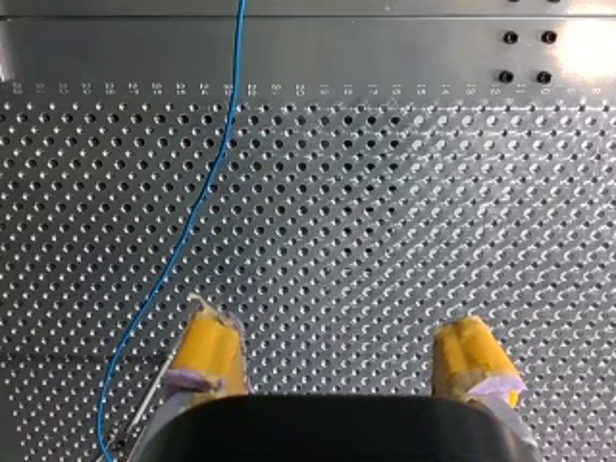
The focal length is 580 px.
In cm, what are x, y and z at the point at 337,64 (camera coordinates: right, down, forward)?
(2.4, -13.5, 47.4)

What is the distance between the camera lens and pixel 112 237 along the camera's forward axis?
54.6 centimetres

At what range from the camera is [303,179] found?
0.51 meters

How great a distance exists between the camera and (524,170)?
491 millimetres

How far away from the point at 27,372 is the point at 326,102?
16.26 inches

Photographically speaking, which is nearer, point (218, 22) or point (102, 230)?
point (218, 22)

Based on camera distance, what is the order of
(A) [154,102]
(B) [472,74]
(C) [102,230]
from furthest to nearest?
(C) [102,230]
(A) [154,102]
(B) [472,74]

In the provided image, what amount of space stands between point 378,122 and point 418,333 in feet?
0.68

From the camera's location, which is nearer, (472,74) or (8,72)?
(472,74)

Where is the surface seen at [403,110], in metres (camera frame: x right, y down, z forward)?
(0.079, -0.100, 0.483)

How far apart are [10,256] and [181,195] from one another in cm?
18.0

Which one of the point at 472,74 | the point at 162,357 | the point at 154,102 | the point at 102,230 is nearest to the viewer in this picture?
the point at 472,74

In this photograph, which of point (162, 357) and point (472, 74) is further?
point (162, 357)

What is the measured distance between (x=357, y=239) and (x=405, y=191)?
6.2cm

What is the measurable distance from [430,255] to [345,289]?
86mm

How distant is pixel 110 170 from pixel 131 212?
0.136 ft

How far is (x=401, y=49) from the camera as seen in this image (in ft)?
1.53

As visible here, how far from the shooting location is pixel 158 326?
57.6cm

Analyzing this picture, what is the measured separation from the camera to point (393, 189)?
1.670ft

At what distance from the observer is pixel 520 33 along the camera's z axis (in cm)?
45.4

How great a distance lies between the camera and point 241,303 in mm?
559

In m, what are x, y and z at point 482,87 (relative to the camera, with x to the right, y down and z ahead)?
(0.142, -0.117, 0.470)

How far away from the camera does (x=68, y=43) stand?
0.49 m
